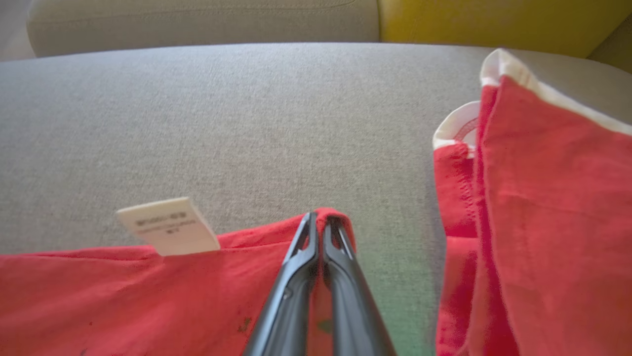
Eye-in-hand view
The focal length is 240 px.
1. Is the spot at pixel [183, 108] less than 0.09 metres out from the lens?
no
2. What's the depth to the spot at pixel [273, 248] in metres? Number only.
0.118
3. Is the spot at pixel [81, 184] or the spot at pixel [49, 103] the nearer one?
spot at pixel [81, 184]
4. Next: the spot at pixel [361, 69] or the spot at pixel [368, 36], which is closer to the camera?
spot at pixel [361, 69]
5. Can you tell how far the spot at pixel [410, 26] is from the camera in metres? Number only.
0.337
6. Say how far the spot at pixel [273, 248] is from the spot at pixel [183, 108]. (in metres) Number only.
0.136
7. How far apart are the spot at pixel [361, 69] and the spot at pixel [49, 103] in real space, point to point in metres? Number only.
0.262
8. Judging from the image, how far is the spot at pixel [368, 36] from the spot at pixel [81, 184] in metres? Number only.
0.395
